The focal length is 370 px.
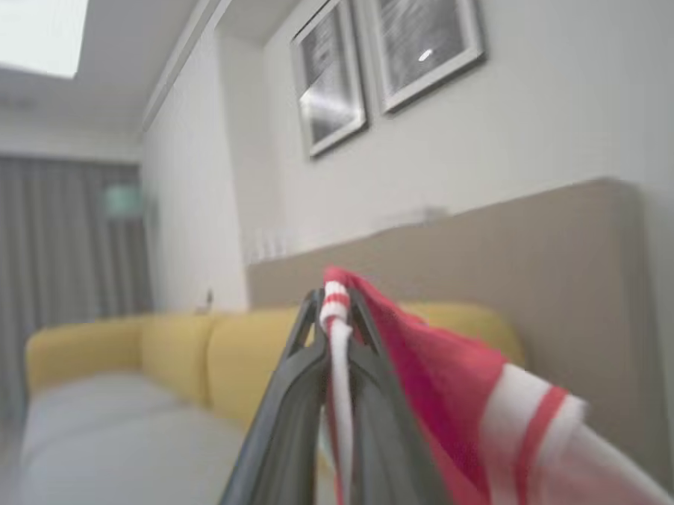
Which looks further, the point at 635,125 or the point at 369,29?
the point at 369,29

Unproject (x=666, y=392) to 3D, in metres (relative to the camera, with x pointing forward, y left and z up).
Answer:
(0.782, -0.743, -0.316)

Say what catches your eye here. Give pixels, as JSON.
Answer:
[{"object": "garment", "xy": [453, 391]}]

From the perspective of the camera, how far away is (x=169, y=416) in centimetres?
120.0

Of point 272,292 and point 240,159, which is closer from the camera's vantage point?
point 272,292

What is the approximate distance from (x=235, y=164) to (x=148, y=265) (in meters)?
1.94

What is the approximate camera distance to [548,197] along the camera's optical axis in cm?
74.3

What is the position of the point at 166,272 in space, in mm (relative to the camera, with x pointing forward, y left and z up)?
(2851, 1350, -158)

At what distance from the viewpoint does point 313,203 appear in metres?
1.77

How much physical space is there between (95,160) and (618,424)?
3.72 meters

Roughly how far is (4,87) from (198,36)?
1.52 m

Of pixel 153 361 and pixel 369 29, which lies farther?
pixel 153 361

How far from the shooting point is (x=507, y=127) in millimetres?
1060

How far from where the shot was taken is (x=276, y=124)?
1983 millimetres

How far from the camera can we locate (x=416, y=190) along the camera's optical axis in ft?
4.30

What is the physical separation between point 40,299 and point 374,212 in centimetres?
281.0

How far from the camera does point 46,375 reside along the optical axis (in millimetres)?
2037

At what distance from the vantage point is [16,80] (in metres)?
2.36
